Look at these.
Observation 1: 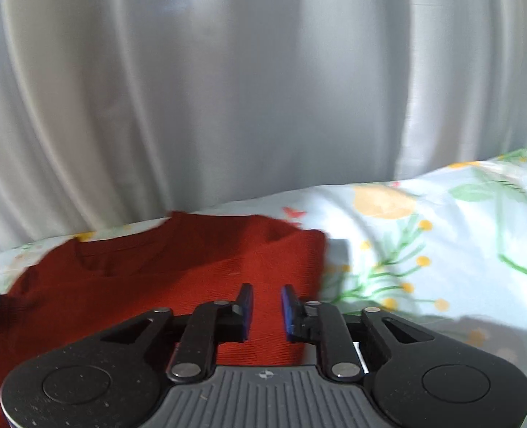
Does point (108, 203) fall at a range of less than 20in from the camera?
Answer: Yes.
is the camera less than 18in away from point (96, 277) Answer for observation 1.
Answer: Yes.
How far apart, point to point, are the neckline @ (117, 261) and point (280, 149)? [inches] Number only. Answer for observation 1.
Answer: 9.6
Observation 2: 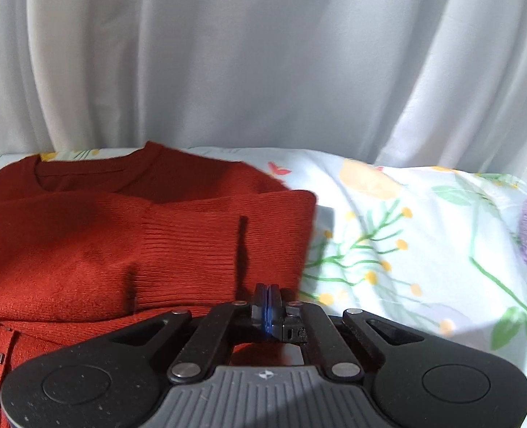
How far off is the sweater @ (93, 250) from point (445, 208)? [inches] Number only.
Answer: 13.2
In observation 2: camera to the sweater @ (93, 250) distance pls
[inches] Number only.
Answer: 6.5
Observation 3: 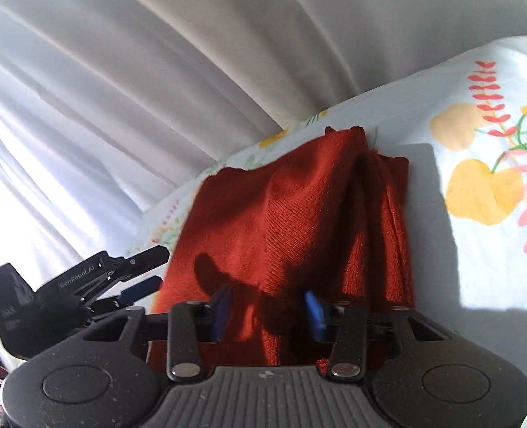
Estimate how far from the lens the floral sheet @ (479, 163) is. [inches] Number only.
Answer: 6.4
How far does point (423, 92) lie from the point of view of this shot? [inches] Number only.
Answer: 9.7
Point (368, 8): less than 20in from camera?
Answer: Yes.
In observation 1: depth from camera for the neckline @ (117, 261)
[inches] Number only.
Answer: 10.6
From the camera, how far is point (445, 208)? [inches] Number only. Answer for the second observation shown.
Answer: 9.9
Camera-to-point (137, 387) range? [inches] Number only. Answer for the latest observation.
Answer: 1.8
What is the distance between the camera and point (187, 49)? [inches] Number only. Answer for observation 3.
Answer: 14.1
